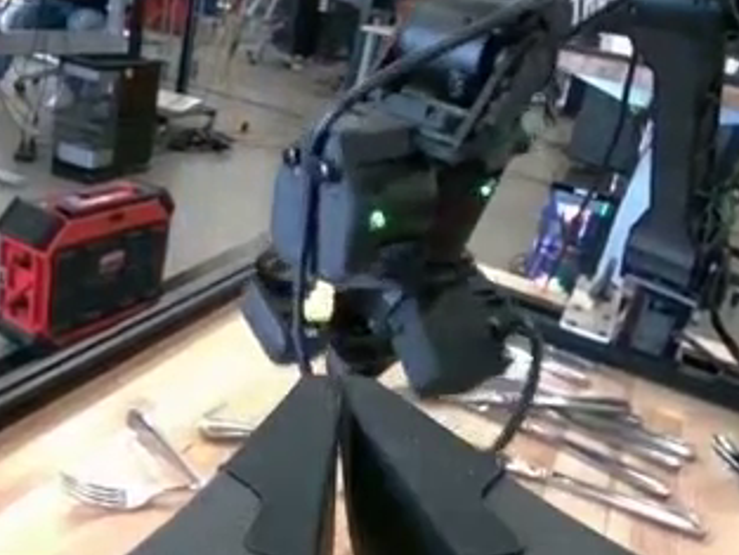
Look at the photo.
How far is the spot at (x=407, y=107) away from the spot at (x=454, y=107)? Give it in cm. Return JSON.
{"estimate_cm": 2.3}
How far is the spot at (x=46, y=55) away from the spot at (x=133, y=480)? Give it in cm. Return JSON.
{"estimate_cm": 356.2}
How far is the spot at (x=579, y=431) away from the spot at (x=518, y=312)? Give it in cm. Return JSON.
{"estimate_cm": 22.5}
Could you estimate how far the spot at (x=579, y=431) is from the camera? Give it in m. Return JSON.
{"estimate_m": 0.650}
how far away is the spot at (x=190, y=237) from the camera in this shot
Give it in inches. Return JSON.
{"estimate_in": 115.0}
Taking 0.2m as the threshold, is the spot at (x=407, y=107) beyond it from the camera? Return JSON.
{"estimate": true}
